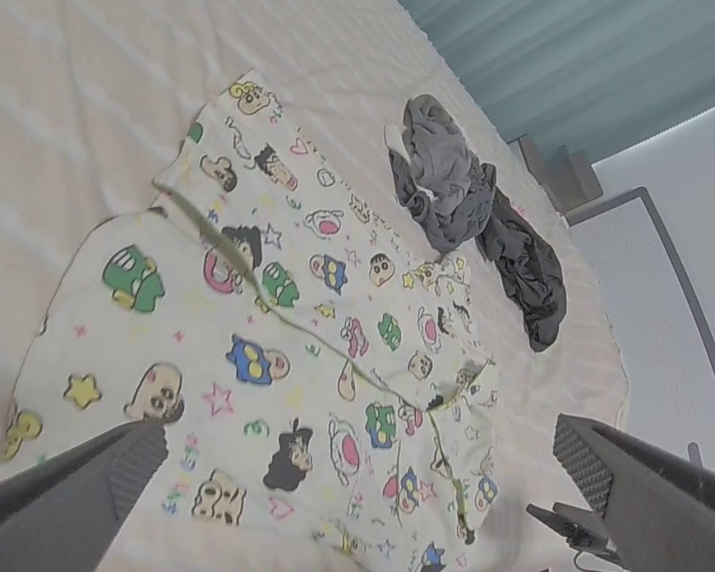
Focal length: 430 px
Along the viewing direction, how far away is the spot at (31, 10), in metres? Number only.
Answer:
0.262
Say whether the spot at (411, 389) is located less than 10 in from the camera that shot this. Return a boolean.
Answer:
False
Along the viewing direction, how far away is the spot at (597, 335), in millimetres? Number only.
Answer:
1368
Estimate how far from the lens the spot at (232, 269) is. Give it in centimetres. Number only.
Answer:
36.7
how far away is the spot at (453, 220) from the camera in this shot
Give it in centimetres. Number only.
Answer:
71.8
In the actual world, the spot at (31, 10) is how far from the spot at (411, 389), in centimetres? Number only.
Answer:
55.9
